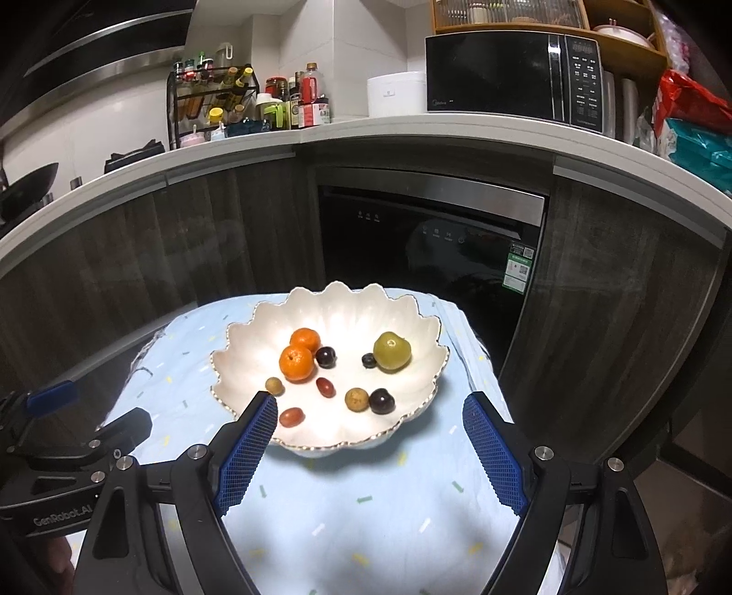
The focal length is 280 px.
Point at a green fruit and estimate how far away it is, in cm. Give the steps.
Position in the image: (392, 352)
Opposite edges: (374, 342), (407, 362)
Span in the image = √((407 - 374)² + (362 - 342)²) = 39 px
True span ≈ 4.8 cm
Distance from the camera = focal length · true span / span in the image = 280 · 4.8 / 39 = 34.5 cm
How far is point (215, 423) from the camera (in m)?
0.299
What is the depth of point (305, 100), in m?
0.659
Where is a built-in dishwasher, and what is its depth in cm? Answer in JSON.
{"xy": [458, 240], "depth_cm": 49.5}
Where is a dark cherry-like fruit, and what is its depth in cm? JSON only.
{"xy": [382, 403], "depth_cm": 29.9}
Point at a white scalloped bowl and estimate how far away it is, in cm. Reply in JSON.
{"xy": [349, 319], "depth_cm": 43.2}
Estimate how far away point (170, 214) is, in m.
0.503
